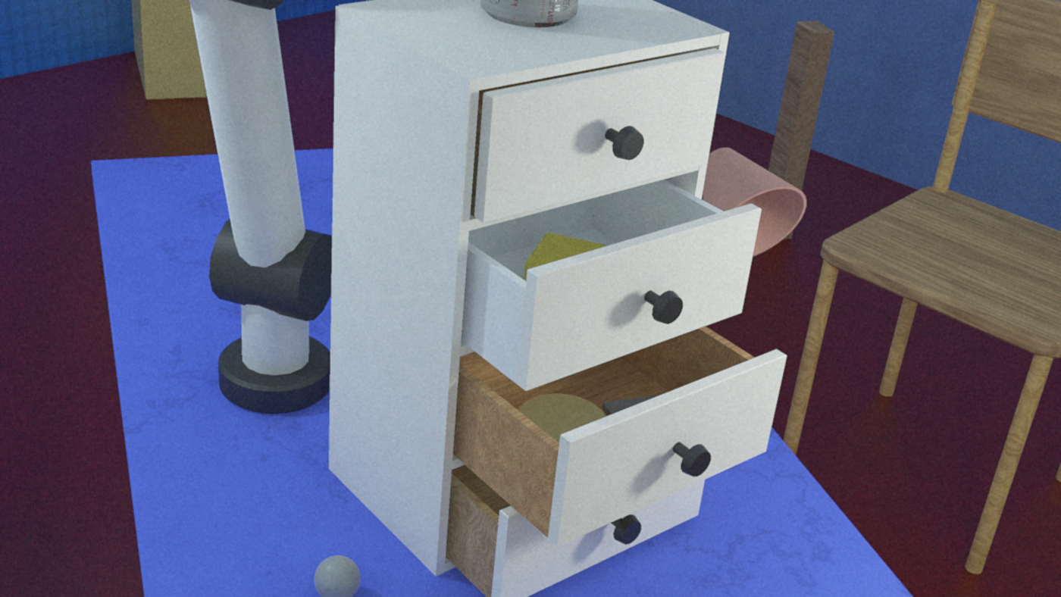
Less than 200 centimeters from the camera: is that where the ball seen at <337, 577> is? Answer in JSON.
=> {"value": true}
In terms of distance from the camera, does point <840, 123> exceed point <370, 58>? Answer in JSON.
=> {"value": true}
camera to point <312, 302> distance pls
Report lengths in cm. No need to be exact. Answer in JSON.
=> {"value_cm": 134}
How far away does point <389, 509> sit from the point where this was shot in cm? No need to be exact. Answer in JSON.
=> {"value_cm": 122}
